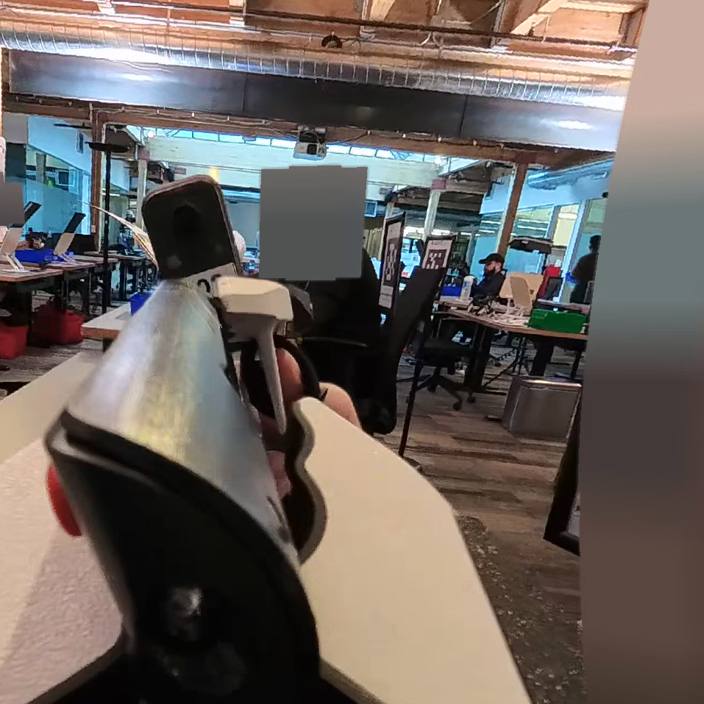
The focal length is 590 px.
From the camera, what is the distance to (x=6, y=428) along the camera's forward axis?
41.83 inches

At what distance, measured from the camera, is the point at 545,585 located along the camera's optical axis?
2302mm

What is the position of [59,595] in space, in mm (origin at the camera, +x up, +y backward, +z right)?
(-32, -67, -38)

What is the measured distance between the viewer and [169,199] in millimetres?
320

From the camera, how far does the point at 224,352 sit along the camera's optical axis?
119 millimetres

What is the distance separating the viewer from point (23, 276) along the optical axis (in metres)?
4.112

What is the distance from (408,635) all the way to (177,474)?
3.8 cm

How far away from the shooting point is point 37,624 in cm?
6.2

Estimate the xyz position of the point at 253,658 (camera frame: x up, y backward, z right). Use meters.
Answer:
(-0.034, -0.060, -0.011)

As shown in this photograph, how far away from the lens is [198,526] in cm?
5.6

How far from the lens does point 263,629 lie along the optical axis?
6.0cm

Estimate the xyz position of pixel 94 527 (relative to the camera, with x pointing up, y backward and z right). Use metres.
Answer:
(-0.018, -0.055, -0.026)

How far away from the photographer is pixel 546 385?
14.925ft
